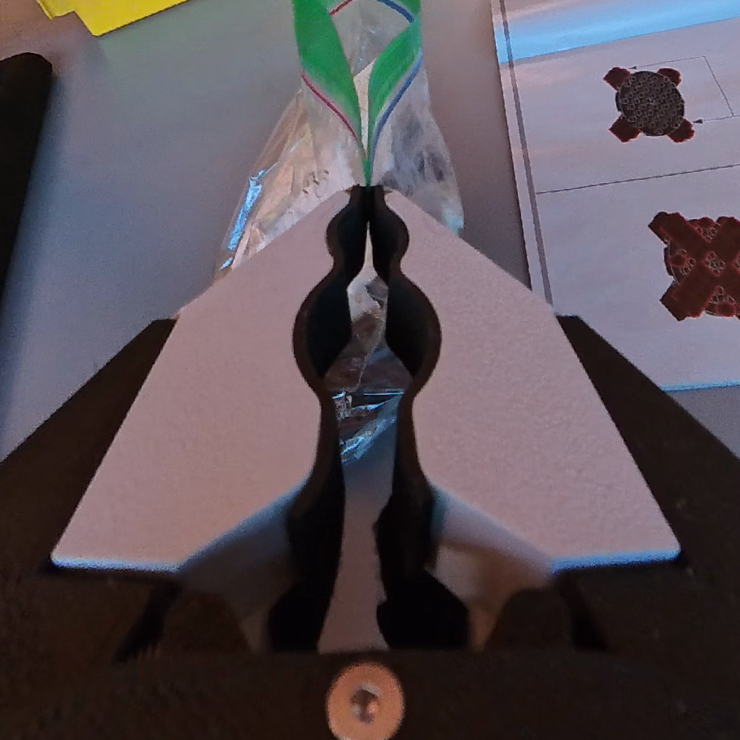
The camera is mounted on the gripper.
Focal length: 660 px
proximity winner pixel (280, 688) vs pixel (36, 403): Pixel (280, 688).
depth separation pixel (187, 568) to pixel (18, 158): 30.5 centimeters.
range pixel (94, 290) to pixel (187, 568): 27.6 centimeters.
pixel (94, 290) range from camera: 31.3 centimeters.
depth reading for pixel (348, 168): 15.1 centimeters.
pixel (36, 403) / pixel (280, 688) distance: 26.6 centimeters.
